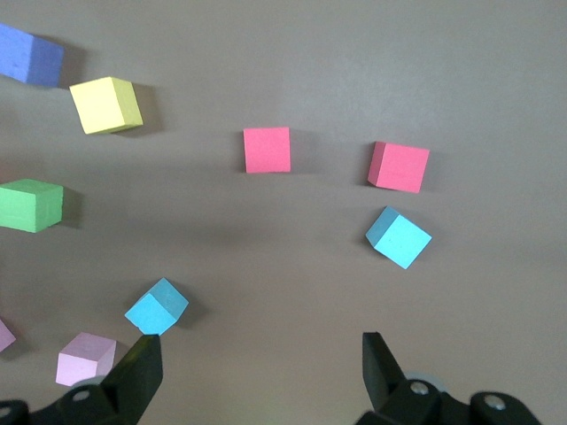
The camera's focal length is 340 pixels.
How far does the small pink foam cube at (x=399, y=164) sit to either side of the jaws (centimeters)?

right by 16.4

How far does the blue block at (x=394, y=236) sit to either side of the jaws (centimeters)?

right by 16.4

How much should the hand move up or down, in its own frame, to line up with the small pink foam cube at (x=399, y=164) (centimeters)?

up by 9.1

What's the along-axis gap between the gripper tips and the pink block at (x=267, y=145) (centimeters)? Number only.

30.8

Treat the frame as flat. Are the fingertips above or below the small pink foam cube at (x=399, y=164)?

below

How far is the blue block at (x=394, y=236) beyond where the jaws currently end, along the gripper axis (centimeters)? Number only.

30.9

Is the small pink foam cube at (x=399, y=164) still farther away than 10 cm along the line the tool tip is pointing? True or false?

true

